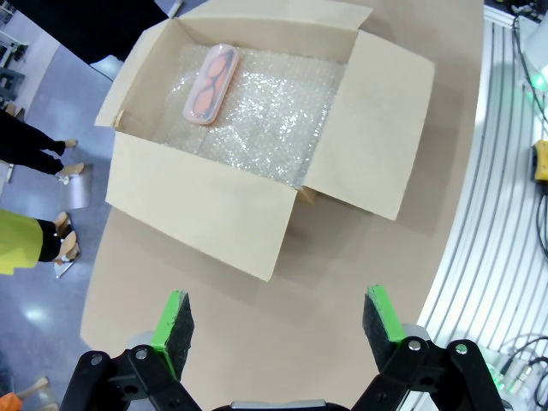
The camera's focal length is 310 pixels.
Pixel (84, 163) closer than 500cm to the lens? Yes
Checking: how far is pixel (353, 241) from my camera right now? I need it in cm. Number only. 44.3
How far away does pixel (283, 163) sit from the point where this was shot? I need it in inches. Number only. 18.9
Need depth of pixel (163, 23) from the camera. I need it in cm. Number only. 50.2
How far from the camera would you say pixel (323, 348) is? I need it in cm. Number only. 42.9
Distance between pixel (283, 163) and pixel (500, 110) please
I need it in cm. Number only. 49.8
